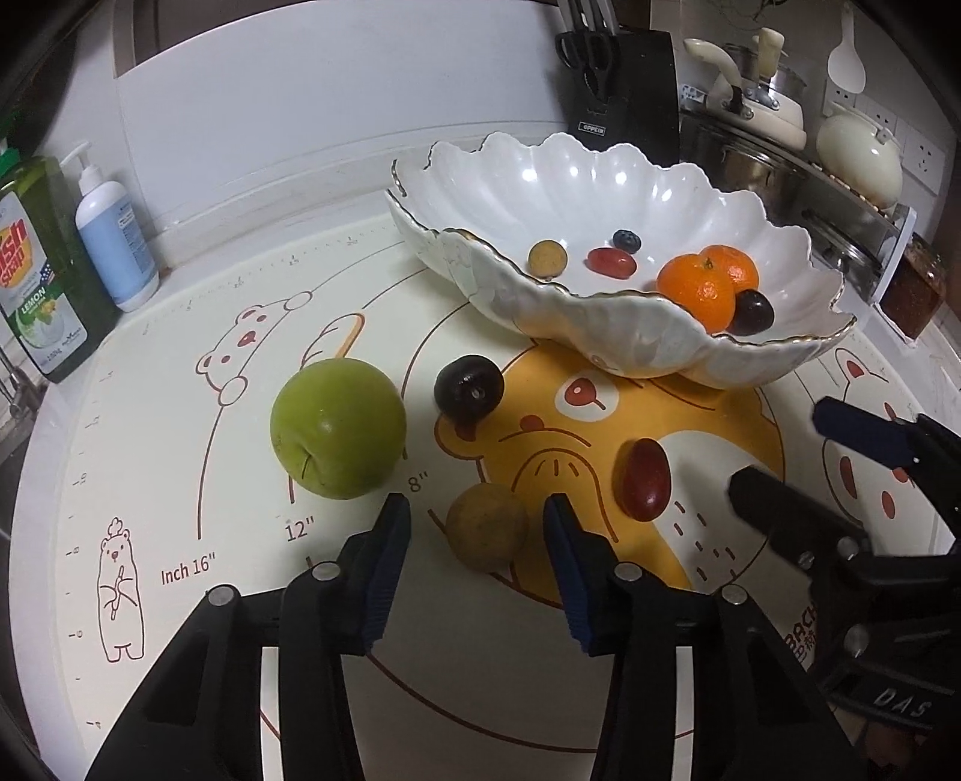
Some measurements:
Input: Seen from the reverse side of a transparent slide of this photo, which side of the small yellow-brown round fruit at pixel (485, 527) is the green fruit at pixel (338, 419) on: left or right?
Output: right
Input: Is pulling the small yellow-brown round fruit at pixel (485, 527) to the left in the photo a way to move it away from the green fruit at pixel (338, 419)?
Output: no
